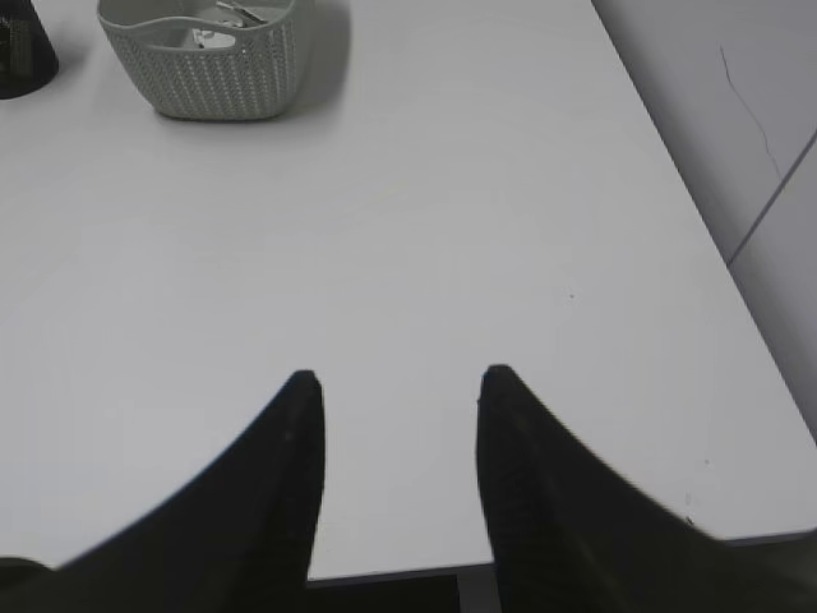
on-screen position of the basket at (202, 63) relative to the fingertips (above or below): above
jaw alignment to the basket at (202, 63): 14.2 cm to the left; 2.8 cm up
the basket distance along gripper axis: 39.5 cm
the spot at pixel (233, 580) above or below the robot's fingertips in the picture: below
